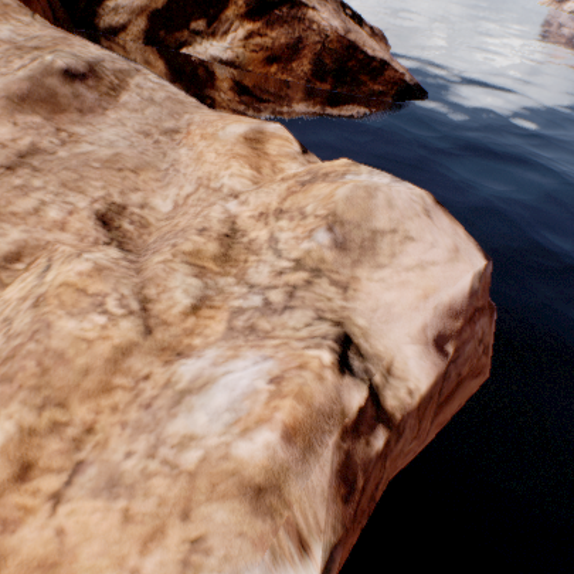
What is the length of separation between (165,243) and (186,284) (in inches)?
43.3

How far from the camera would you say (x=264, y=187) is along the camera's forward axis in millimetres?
8283

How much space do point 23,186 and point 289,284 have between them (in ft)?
17.3

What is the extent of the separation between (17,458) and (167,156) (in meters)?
6.31

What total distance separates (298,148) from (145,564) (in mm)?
8020

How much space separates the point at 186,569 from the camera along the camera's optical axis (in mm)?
3817

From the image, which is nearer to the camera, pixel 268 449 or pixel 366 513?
pixel 268 449

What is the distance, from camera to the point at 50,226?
7.33 meters

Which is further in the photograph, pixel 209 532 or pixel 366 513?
pixel 366 513

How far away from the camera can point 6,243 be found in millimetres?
7030

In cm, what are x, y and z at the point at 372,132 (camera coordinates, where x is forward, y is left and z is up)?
(3077, -579, 1074)

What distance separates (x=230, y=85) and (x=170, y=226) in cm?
2793

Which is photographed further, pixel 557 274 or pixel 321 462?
pixel 557 274

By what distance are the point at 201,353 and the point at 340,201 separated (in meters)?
3.30

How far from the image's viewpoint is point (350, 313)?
611cm

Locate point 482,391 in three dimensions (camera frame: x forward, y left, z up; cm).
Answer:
(1569, -646, -340)

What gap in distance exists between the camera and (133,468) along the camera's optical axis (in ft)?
14.6

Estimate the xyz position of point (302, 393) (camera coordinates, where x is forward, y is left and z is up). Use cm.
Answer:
(460, -14, -103)

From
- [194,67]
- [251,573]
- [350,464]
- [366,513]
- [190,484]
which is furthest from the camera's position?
[194,67]

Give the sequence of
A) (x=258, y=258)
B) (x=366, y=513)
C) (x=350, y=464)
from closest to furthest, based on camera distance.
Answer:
(x=350, y=464) → (x=366, y=513) → (x=258, y=258)

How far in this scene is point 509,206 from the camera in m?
26.6

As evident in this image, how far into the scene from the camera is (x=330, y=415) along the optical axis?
182 inches

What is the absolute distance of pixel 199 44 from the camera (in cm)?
3502
